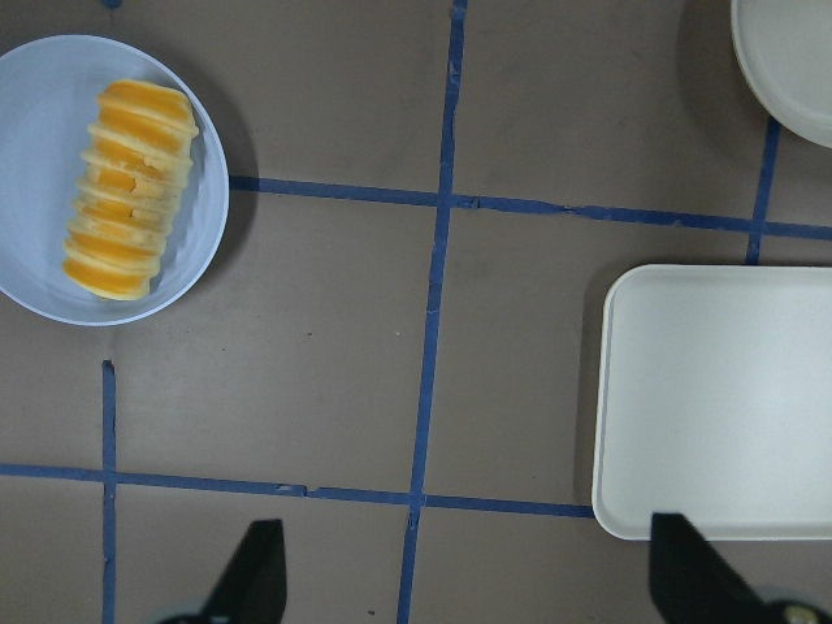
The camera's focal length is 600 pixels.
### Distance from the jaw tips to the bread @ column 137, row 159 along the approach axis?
Roughly 25.5cm

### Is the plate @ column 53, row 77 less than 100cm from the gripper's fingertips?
Yes

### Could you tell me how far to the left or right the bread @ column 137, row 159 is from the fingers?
Left 19.9cm

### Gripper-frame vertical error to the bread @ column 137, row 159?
Up 13.2cm

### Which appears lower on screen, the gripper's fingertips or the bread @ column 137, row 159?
The gripper's fingertips

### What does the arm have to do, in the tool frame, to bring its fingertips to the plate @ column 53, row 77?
Left 27.1cm, up 19.3cm, forward 28.8cm

